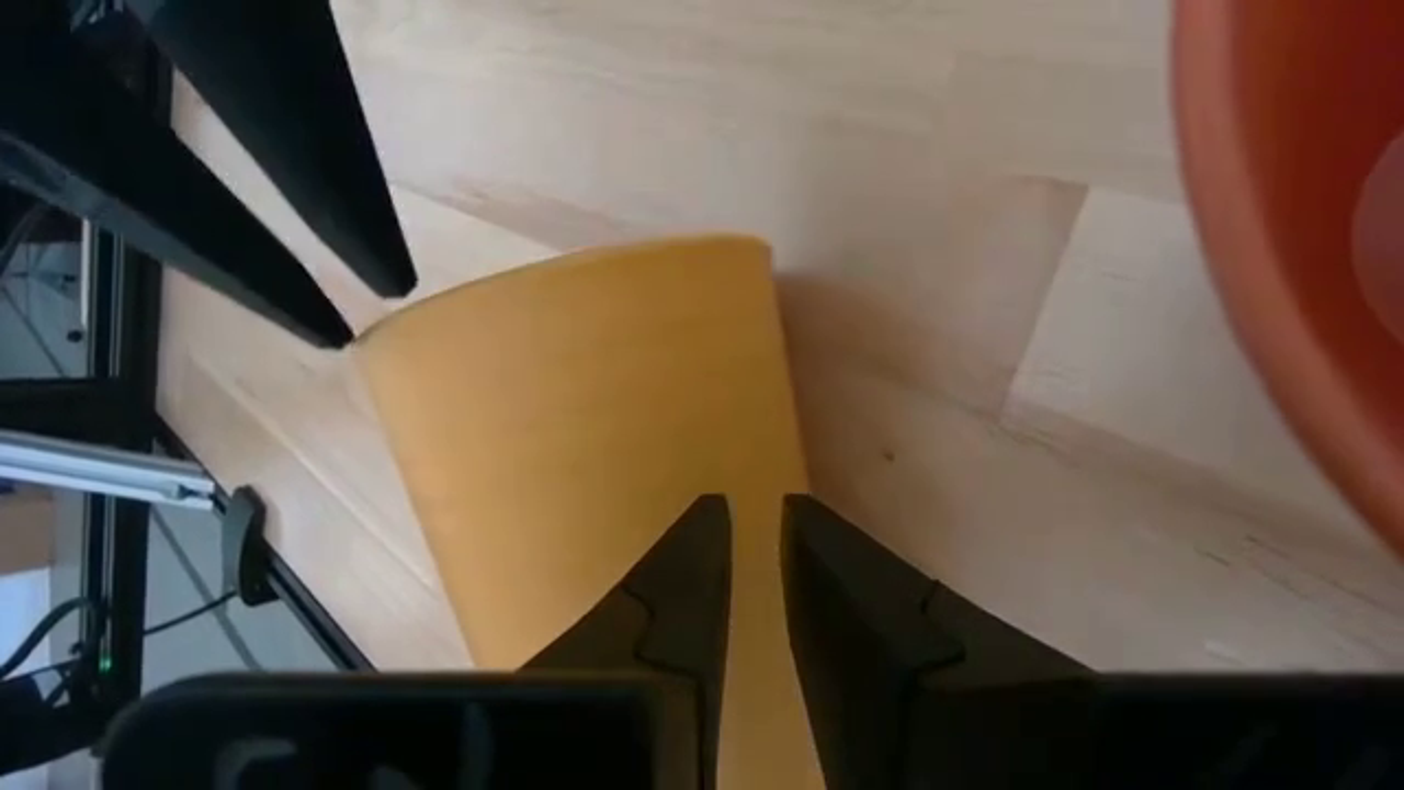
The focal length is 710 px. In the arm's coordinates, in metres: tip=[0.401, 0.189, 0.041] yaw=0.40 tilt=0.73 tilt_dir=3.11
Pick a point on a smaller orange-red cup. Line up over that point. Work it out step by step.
Smaller orange-red cup: pixel (1306, 242)
Where the gripper would land: (903, 471)
Error right in the picture ~ 0.063 m
Error up in the picture ~ 0.042 m
Picture right, in the arm's axes = (cos(yaw), sin(yaw)) = (cos(0.40), sin(0.40)) = (0.921, 0.389)
Picture up, in the arm's axes = (-sin(yaw), cos(yaw)) = (-0.389, 0.921)
Move = error right * picture right + error up * picture up = 0.063 * (0.921, 0.389) + 0.042 * (-0.389, 0.921) = (0.042, 0.063) m
Goal = tip + move = (0.401, 0.189) + (0.042, 0.063) = (0.443, 0.252) m
Distance to move = sqrt(0.042**2 + 0.063**2) = 0.076 m
Lined up before the move (within 0.02 m)? 0.076 >= 0.02, so no
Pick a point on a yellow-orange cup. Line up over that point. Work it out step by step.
Yellow-orange cup: pixel (584, 418)
Where the gripper would land: (903, 471)
Error right in the picture ~ -0.024 m
Error up in the picture ~ 0.016 m
Picture right, in the arm's axes = (cos(yaw), sin(yaw)) = (cos(0.40), sin(0.40)) = (0.921, 0.389)
Picture up, in the arm's axes = (-sin(yaw), cos(yaw)) = (-0.389, 0.921)
Move = error right * picture right + error up * picture up = -0.024 * (0.921, 0.389) + 0.016 * (-0.389, 0.921) = (-0.028, 0.005) m
Goal = tip + move = (0.401, 0.189) + (-0.028, 0.005) = (0.373, 0.194) m
Distance to move = sqrt((-0.028)**2 + 0.005**2) = 0.028 m
Lined up before the move (within 0.02 m)? 0.028 >= 0.02, so no
